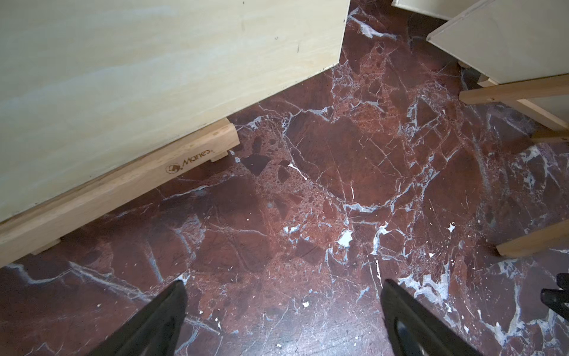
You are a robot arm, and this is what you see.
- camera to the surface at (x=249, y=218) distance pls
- 0.211 m.
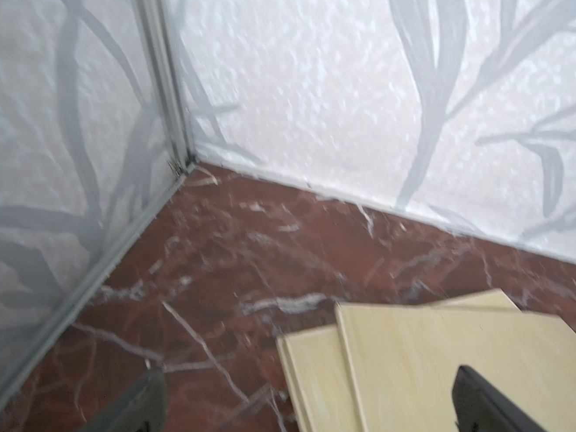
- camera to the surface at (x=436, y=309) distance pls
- 0.317 m.
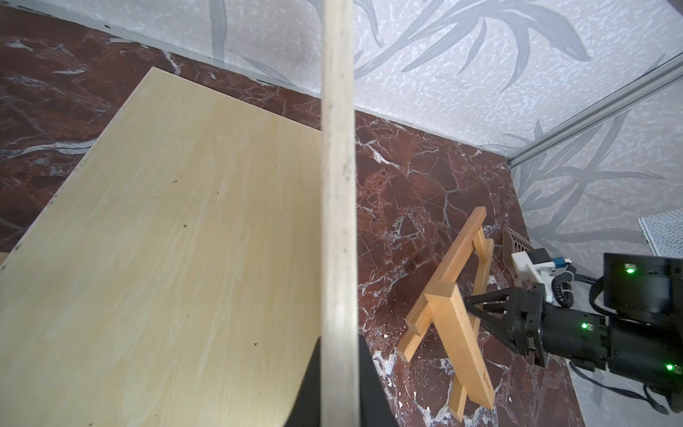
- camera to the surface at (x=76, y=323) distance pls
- 0.198 m.
